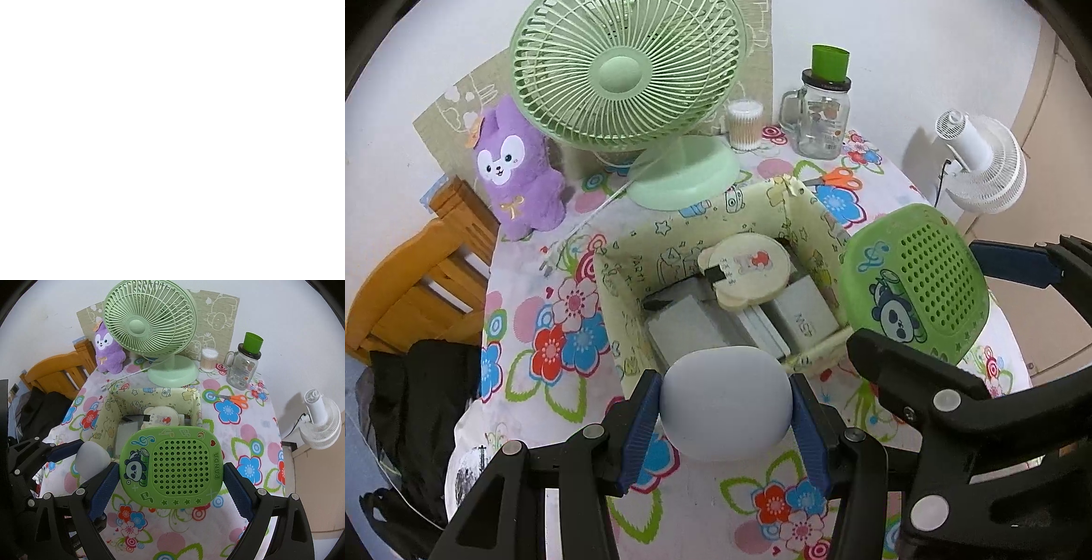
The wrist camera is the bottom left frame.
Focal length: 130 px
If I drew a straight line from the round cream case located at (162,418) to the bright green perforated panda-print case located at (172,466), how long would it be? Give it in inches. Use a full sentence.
The round cream case located at (162,418) and the bright green perforated panda-print case located at (172,466) sit about 6.8 inches from each other.
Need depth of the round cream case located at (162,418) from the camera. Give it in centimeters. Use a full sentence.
The round cream case located at (162,418) appears at a camera distance of 27.0 centimeters.
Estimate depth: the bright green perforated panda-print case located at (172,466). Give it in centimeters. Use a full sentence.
The bright green perforated panda-print case located at (172,466) sits 10.7 centimeters from the camera.
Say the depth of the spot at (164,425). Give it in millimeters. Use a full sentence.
The spot at (164,425) lies at roughly 261 millimeters from the camera.
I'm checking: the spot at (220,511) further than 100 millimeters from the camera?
yes
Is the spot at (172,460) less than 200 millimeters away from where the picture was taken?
yes
